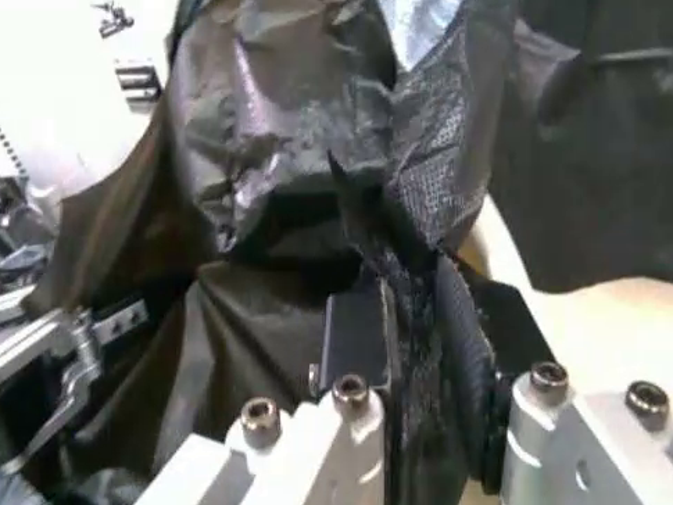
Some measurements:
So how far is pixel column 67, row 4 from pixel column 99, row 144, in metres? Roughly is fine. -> 0.25 metres
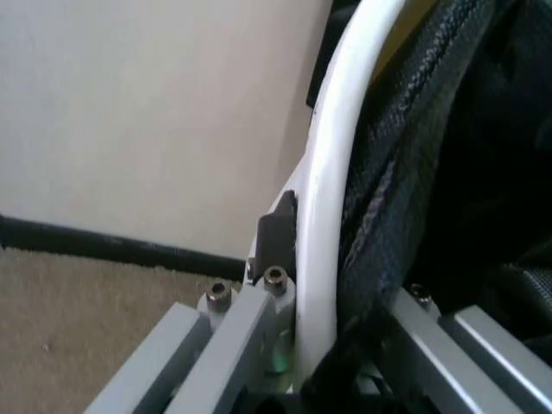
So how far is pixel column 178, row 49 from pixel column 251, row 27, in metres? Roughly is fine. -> 0.10 metres
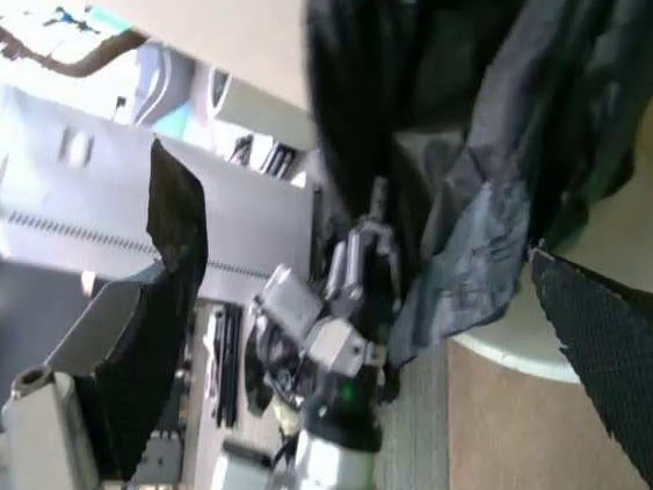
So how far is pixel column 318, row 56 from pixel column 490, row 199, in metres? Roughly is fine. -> 0.12 metres
